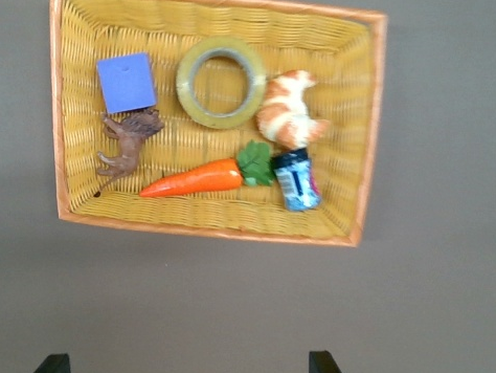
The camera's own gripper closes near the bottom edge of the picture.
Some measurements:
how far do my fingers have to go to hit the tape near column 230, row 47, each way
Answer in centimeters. 3.0 right, 21.8 up and 35.1 forward
